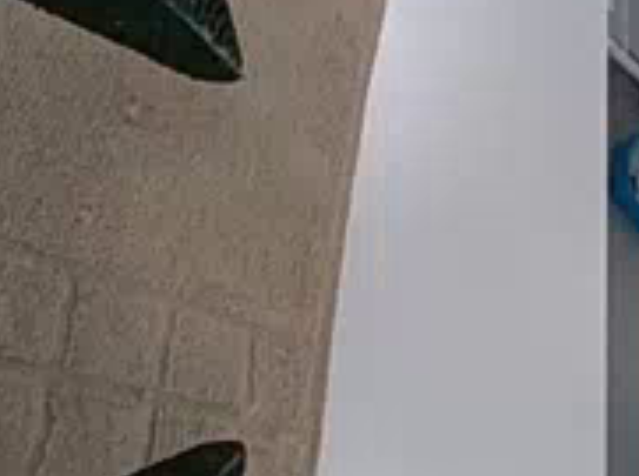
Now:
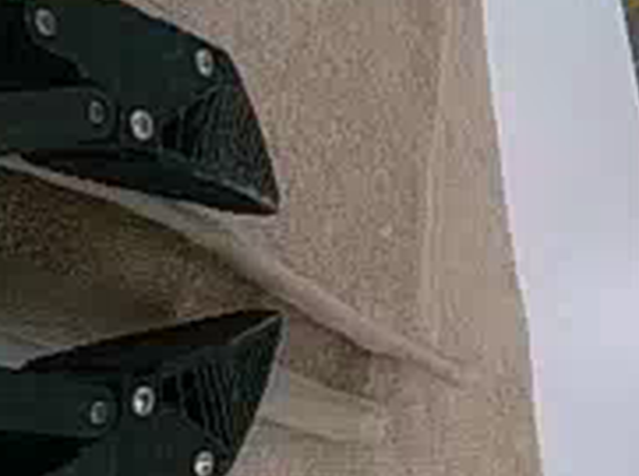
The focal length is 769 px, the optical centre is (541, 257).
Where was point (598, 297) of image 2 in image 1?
out of view
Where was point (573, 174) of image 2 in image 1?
out of view
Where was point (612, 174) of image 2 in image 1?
out of view
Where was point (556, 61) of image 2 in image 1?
out of view
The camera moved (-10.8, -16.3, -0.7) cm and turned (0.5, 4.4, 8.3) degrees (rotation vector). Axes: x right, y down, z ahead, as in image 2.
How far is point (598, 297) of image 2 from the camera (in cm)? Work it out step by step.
Match in image 1: out of view, so can't triangulate
Depth ≈ 42.6 cm
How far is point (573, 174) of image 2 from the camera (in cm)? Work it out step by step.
Match in image 1: out of view, so can't triangulate
Depth ≈ 44.5 cm
